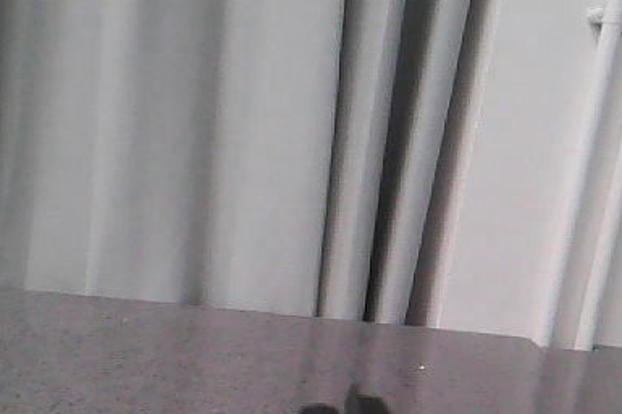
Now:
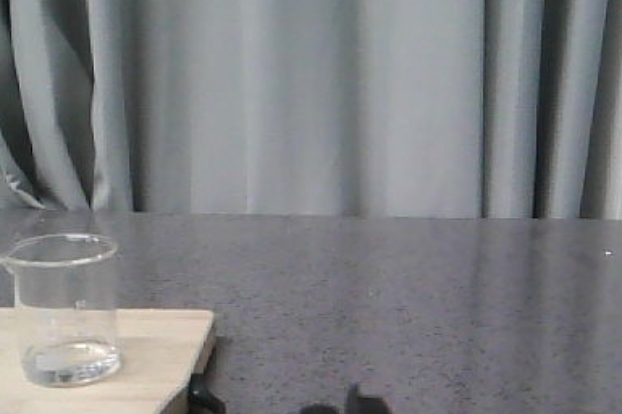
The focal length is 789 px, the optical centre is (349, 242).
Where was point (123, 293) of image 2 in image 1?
out of view
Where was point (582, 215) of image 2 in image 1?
[407, 321]
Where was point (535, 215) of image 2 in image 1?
[365, 317]
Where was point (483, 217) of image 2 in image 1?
[317, 316]
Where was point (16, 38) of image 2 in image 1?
out of view
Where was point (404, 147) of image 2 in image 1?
[249, 245]
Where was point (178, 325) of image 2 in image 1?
out of view
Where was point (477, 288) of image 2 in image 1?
[298, 403]
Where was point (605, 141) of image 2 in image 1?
[432, 257]
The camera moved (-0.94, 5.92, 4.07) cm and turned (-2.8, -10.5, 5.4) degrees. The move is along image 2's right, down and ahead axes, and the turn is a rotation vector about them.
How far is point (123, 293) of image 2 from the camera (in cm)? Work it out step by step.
In image 1: out of view, so can't triangulate
Depth by eye ≈ 55.0 cm
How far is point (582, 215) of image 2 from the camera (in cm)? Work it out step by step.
In image 1: (407, 321)
Lens distortion: small
With the camera's turn undone = (407, 321) rotated by (2.8, 10.5, -5.4) degrees = (561, 271)
Shift in y = 271 - 215 = 56 px
Pixels from centre = 271 - 242 = 29 px
Depth = (focal length · move down - pixels from centre · move ahead) / shift = (789 · 5.92 - 29 · 4.07) / 56 = (4670.88 - 118.03) / 56 = 4552.85 / 56 = 81.3 cm
